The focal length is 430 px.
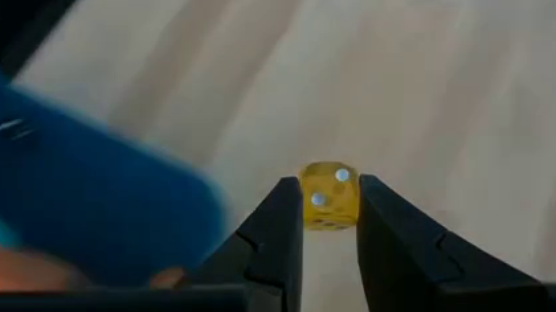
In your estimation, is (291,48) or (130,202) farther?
(291,48)

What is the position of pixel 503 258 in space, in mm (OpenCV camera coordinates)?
(115, 52, 217)

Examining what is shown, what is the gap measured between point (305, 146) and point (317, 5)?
97 mm

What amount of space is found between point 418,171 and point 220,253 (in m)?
0.187

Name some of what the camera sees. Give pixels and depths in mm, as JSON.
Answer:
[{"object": "small yellow die", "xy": [327, 196], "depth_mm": 99}]

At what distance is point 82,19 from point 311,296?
22.8 centimetres

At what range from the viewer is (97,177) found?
24.9 centimetres

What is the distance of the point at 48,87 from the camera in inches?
10.68

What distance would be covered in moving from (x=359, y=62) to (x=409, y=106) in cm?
4.1

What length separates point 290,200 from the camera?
0.091 m

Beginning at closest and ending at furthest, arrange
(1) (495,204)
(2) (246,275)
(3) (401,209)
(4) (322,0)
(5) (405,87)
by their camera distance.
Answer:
(2) (246,275), (3) (401,209), (1) (495,204), (5) (405,87), (4) (322,0)

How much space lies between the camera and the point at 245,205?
9.35 inches

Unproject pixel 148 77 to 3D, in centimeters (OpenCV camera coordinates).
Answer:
(-8.0, -4.9, 26.7)

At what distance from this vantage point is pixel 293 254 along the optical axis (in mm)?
71

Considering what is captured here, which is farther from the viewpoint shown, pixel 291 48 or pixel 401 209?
pixel 291 48

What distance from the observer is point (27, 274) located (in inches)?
6.80

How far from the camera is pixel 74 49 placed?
0.278m

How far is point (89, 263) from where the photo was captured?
0.236 meters
